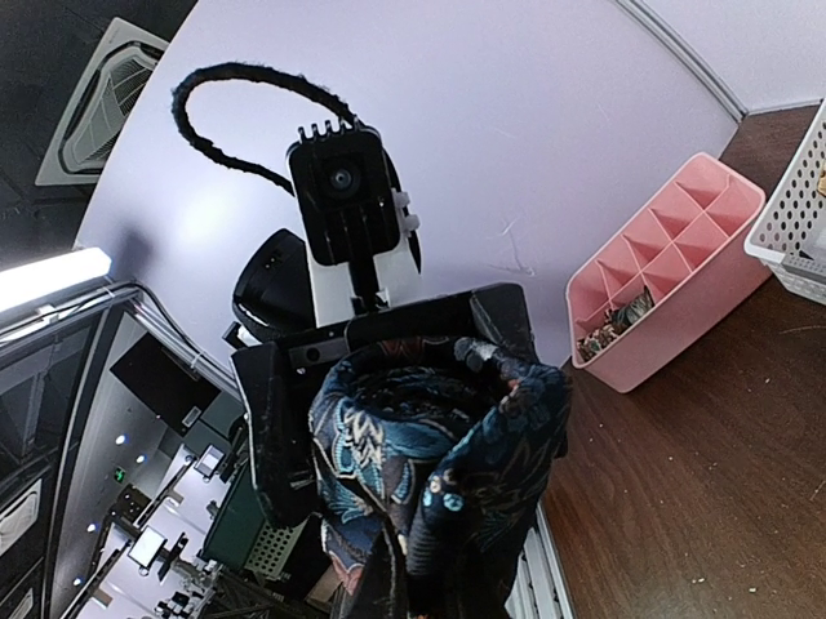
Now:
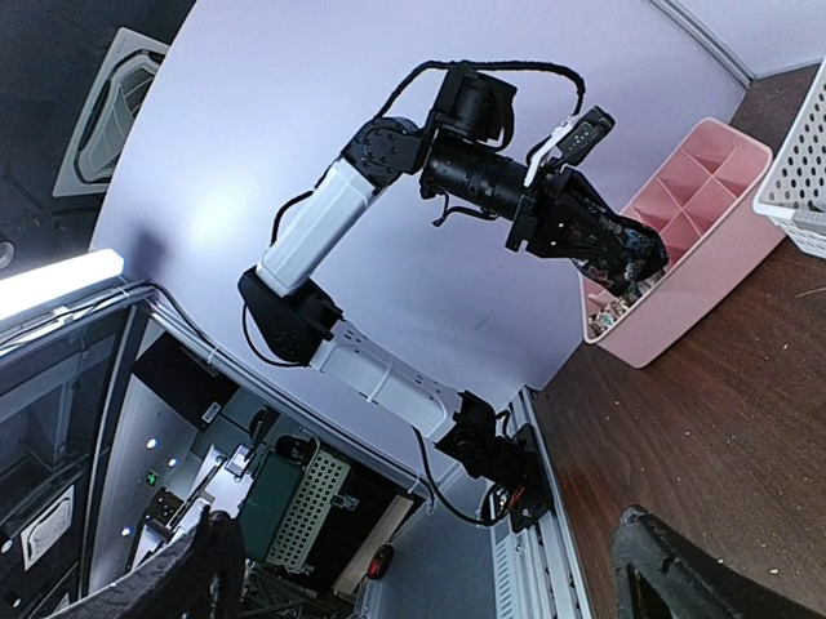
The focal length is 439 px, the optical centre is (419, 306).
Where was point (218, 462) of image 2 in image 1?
[188, 461]
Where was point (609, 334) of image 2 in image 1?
[597, 360]
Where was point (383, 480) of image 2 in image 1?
hidden
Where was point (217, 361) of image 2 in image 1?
[200, 366]
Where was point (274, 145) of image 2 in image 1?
[269, 152]
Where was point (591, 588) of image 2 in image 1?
[576, 604]
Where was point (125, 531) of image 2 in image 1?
[91, 528]
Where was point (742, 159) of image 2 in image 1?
[734, 198]
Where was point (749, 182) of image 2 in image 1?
[740, 222]
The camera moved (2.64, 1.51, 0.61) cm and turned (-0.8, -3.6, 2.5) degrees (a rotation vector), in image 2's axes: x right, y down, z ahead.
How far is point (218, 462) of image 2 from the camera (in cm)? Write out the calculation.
In image 1: (188, 461)
Lens distortion: too large to triangulate
Depth ~ 417.9 cm
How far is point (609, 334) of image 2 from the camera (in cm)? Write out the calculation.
In image 1: (597, 360)
Lens distortion: too large to triangulate
Depth ~ 46.4 cm
